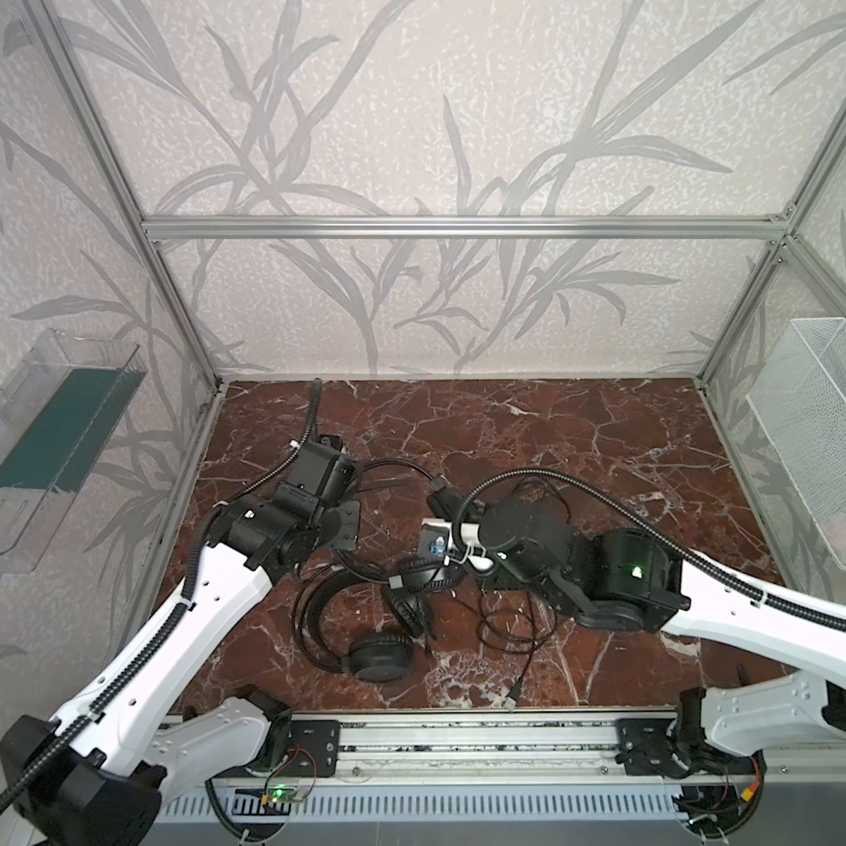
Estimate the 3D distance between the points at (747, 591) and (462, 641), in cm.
52.9
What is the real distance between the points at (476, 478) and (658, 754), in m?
0.537
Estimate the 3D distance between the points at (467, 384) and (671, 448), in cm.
47.3
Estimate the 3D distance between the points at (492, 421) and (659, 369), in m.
0.460
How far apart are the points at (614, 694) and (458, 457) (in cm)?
51.1
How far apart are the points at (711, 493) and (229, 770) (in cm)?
96.1
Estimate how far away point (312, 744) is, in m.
0.751
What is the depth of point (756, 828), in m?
0.695
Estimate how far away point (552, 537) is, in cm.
44.9
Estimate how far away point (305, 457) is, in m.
0.569
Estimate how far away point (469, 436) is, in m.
1.133
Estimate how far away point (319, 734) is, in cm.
76.0
